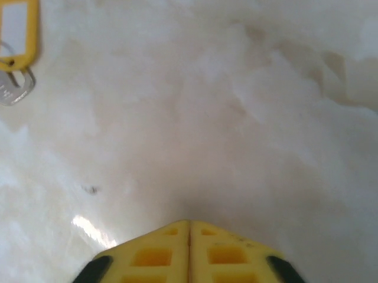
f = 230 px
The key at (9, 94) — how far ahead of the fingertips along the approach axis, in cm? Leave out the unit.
4.3

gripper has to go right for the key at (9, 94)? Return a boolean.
false

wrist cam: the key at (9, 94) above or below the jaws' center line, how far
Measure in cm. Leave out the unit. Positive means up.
4.5

